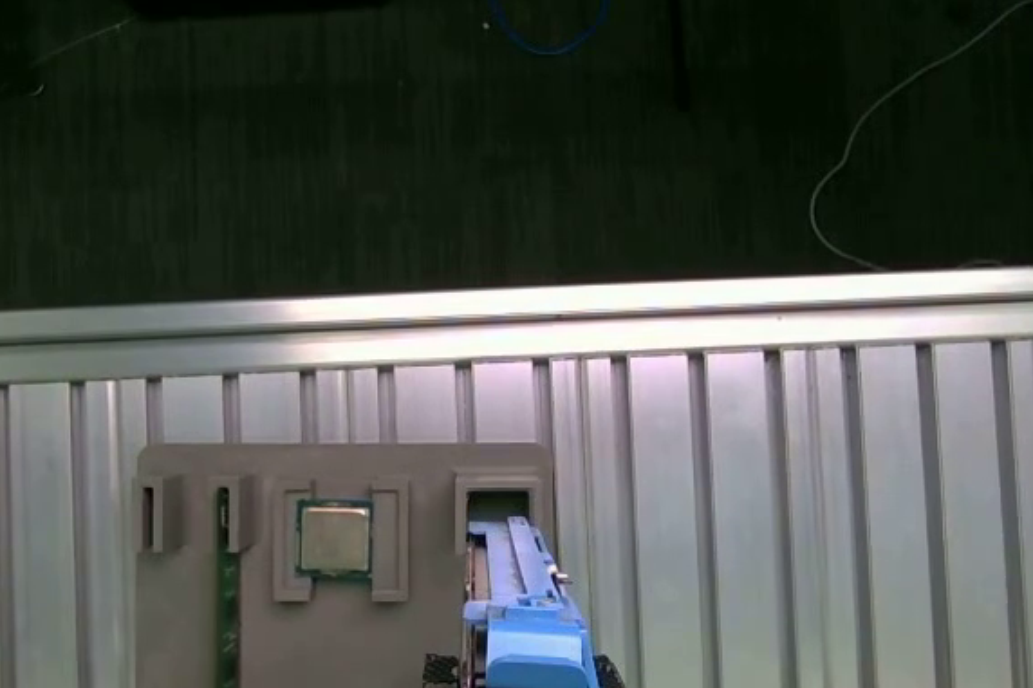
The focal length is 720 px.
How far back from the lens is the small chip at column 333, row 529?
0.341 m.
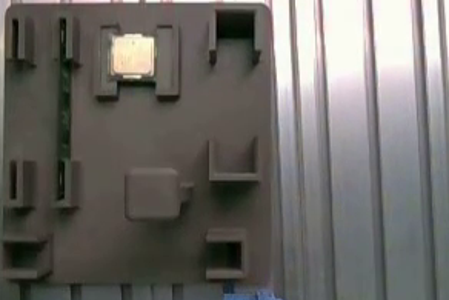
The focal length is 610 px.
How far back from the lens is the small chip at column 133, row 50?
0.459 m.
